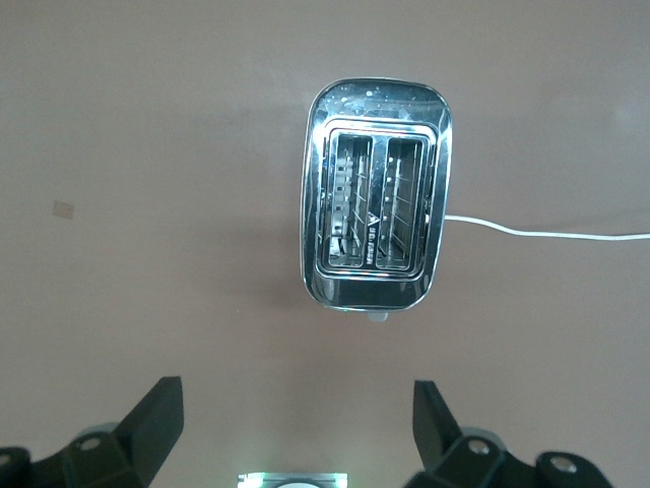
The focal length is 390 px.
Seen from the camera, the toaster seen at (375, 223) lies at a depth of 42.7 cm.
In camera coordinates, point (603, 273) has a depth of 63.7 cm.
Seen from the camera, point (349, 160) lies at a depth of 49.6 cm.
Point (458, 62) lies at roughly 56.2 cm from the camera.
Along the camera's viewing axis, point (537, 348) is 66.2 cm out.
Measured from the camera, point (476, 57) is 56.1 cm away.
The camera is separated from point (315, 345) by 64.9 cm.
